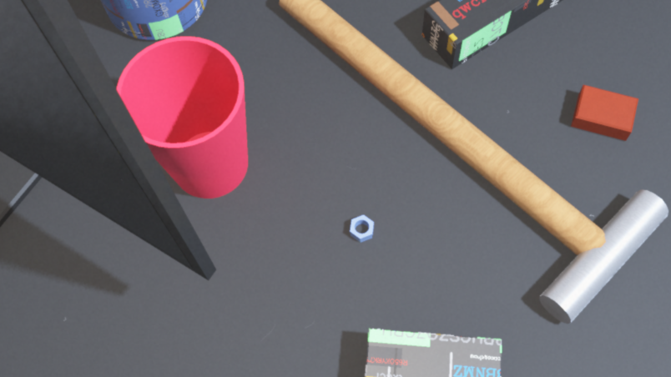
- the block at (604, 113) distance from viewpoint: 611 mm
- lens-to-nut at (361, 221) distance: 596 mm
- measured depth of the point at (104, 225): 608 mm
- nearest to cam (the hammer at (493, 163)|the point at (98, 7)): The hammer at (493, 163)
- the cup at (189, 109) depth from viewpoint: 603 mm
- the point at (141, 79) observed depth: 547 mm
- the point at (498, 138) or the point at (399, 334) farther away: The point at (498, 138)
